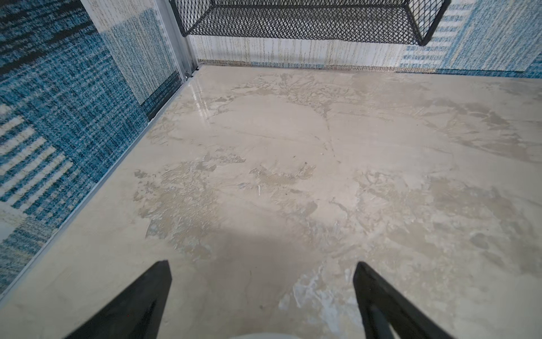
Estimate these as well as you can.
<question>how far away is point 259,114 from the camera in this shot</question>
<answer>About 29.2 cm.</answer>
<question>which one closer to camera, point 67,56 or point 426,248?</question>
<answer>Point 426,248.</answer>
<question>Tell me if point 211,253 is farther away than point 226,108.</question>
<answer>Nope.</answer>
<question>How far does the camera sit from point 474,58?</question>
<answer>About 33.4 cm.</answer>
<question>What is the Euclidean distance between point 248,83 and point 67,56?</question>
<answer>About 24.8 cm.</answer>
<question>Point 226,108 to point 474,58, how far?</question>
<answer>About 44.4 cm.</answer>
